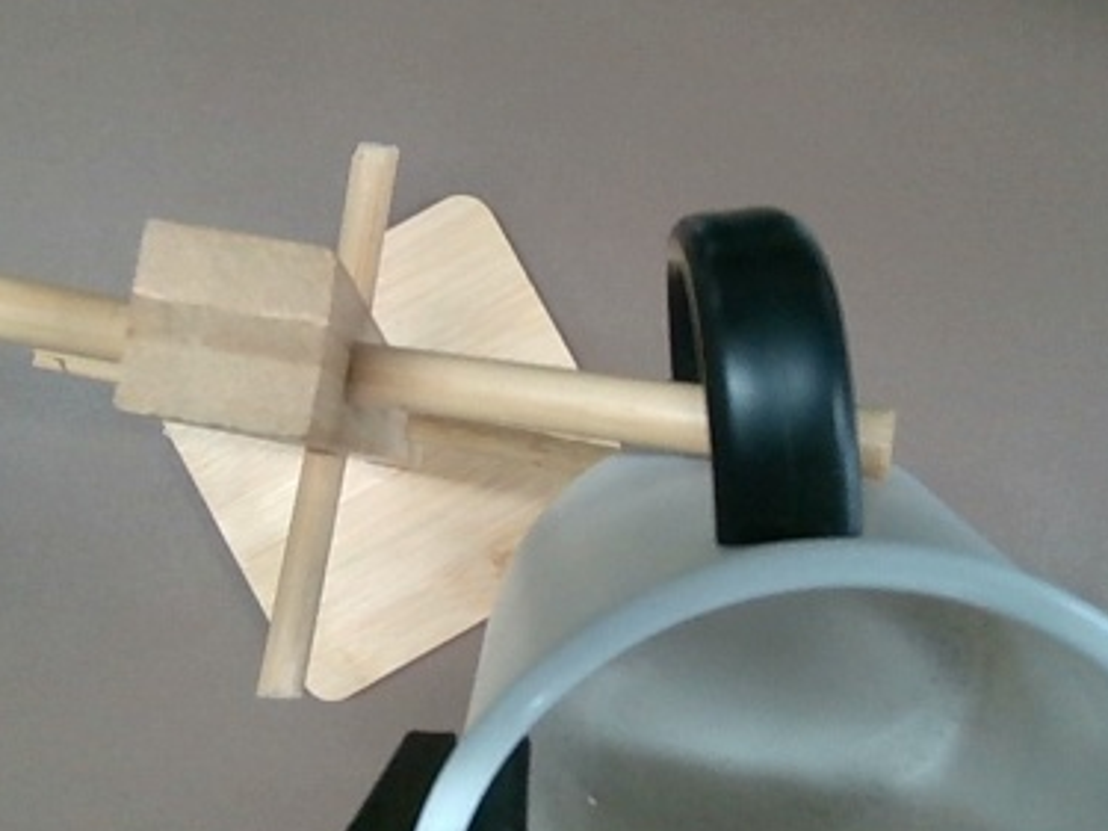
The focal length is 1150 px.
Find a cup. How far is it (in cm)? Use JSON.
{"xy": [879, 731], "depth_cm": 18.7}
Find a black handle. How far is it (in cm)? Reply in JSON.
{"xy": [754, 306], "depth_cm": 11.7}
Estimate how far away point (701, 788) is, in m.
0.193
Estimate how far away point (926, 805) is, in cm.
18.1
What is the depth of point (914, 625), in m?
0.184
